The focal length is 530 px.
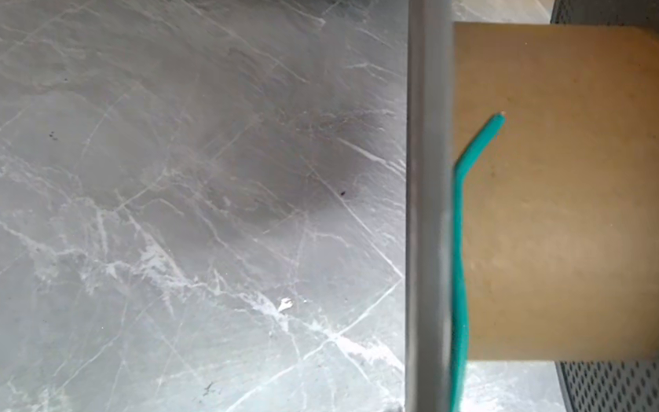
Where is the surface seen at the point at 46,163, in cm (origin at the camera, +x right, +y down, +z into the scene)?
(-12.8, -2.1, 27.6)

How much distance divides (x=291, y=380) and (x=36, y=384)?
115 millimetres

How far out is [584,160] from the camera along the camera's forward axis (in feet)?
0.317

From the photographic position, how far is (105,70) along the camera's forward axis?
28.2cm

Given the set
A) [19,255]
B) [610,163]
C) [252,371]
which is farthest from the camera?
[252,371]

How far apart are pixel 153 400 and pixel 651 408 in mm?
235

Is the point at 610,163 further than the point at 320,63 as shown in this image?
No

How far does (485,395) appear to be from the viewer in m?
0.342

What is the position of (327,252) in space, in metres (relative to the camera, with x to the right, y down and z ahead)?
(0.002, 0.023, 0.313)

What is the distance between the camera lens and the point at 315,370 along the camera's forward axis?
12.24 inches

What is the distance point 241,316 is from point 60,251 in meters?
0.088

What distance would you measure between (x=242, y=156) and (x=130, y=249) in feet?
0.222

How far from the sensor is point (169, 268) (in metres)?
0.290

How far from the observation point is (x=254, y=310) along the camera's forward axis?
30.2cm

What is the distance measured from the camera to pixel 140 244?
0.940 feet

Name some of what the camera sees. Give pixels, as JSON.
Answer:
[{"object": "teal wire", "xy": [459, 268]}]

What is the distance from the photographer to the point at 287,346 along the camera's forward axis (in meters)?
0.307

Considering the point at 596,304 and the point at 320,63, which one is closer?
the point at 596,304
